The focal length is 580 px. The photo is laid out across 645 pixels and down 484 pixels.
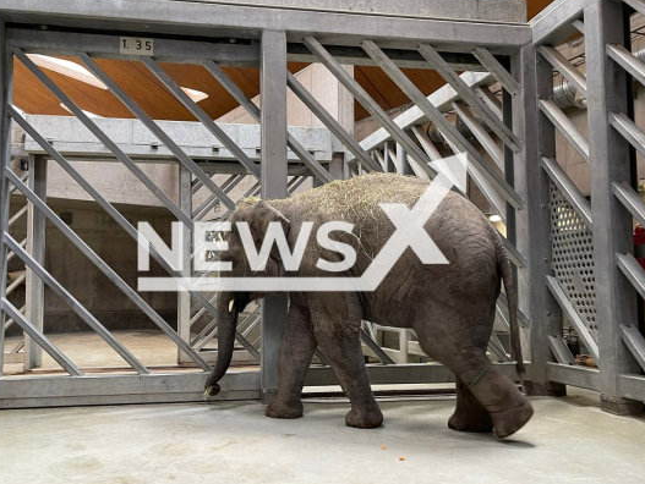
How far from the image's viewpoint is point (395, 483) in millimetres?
2885

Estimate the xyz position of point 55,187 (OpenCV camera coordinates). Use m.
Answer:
(-6.70, -1.37, 14.45)

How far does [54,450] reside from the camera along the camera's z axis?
11.3 ft

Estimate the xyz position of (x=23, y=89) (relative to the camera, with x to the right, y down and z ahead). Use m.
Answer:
(-8.95, -4.56, 17.19)

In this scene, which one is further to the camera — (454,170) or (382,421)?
(454,170)

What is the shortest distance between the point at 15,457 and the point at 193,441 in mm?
1022

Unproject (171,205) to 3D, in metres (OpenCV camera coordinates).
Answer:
(-1.41, -0.34, 5.42)

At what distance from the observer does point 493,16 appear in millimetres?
5731

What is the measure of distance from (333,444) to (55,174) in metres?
13.3

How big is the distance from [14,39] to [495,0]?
4513mm

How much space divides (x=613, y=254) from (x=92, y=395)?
4.39m

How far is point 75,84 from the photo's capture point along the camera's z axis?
655 inches

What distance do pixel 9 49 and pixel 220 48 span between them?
6.14 ft

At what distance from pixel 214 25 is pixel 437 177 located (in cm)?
253

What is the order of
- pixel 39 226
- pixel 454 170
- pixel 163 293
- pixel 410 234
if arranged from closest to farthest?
pixel 410 234, pixel 39 226, pixel 454 170, pixel 163 293

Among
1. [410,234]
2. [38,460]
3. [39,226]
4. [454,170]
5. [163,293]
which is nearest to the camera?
[38,460]

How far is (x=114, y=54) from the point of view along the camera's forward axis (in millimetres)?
5308

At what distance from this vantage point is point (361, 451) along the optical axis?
3.49 meters

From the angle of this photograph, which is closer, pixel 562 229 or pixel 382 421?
pixel 382 421

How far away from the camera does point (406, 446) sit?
3612mm

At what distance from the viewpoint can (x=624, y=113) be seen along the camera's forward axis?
4.87 meters

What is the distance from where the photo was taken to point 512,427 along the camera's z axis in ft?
11.9

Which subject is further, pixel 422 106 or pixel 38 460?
pixel 422 106
